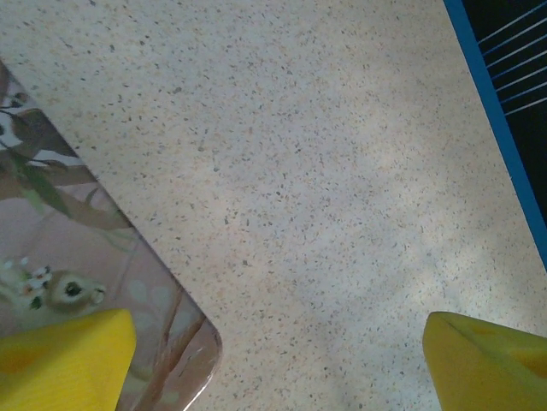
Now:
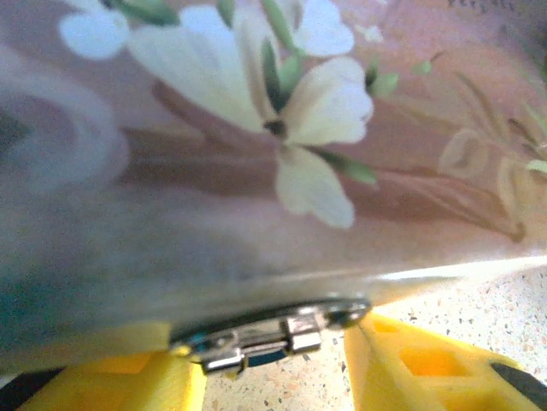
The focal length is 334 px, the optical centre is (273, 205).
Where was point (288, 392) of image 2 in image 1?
out of view
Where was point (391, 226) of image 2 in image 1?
out of view
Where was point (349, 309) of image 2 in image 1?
moved
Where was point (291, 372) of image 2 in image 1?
out of view
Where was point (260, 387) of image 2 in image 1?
out of view
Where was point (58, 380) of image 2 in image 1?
on the gripper
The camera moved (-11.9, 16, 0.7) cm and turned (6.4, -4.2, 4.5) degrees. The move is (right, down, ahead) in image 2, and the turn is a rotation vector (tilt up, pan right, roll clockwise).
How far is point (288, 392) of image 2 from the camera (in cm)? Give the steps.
Match in image 1: out of view, so can't triangulate
Estimated depth ≈ 10.7 cm
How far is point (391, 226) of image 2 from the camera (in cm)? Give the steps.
Match in image 1: out of view, so can't triangulate
Estimated depth ≈ 3.5 cm
